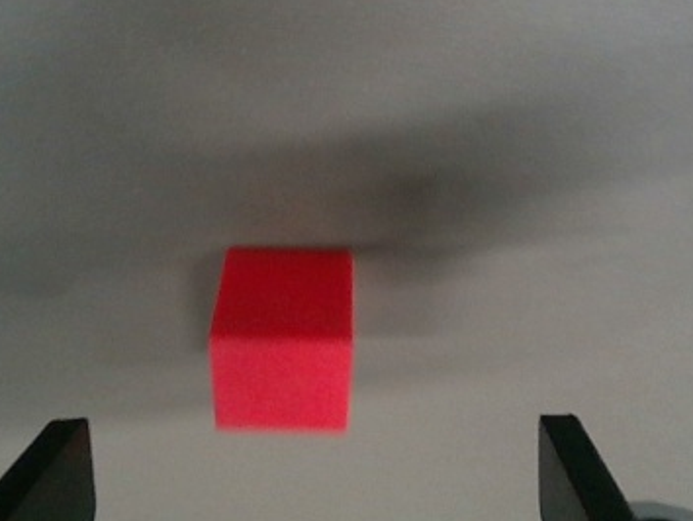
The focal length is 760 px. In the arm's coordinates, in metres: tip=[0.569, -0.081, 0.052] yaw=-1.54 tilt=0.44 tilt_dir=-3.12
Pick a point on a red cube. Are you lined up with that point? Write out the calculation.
Red cube: at (284, 341)
Where the gripper would land: (323, 308)
Error right in the picture ≈ -0.009 m
Error up in the picture ≈ -0.004 m
Picture right, in the arm's axes = (cos(yaw), sin(yaw)) = (cos(-1.54), sin(-1.54)) = (0.031, -1.000)
Picture up, in the arm's axes = (-sin(yaw), cos(yaw)) = (1.000, 0.031)
Move = error right * picture right + error up * picture up = -0.009 * (0.031, -1.000) + (-0.004) * (1.000, 0.031) = (-0.004, 0.009) m
Target = tip + move = (0.569, -0.081) + (-0.004, 0.009) = (0.565, -0.072) m
Distance to move = sqrt((-0.004)^2 + 0.009^2) = 0.010 m
Lined up (within 0.02 m)? 0.010 < 0.02, so yes
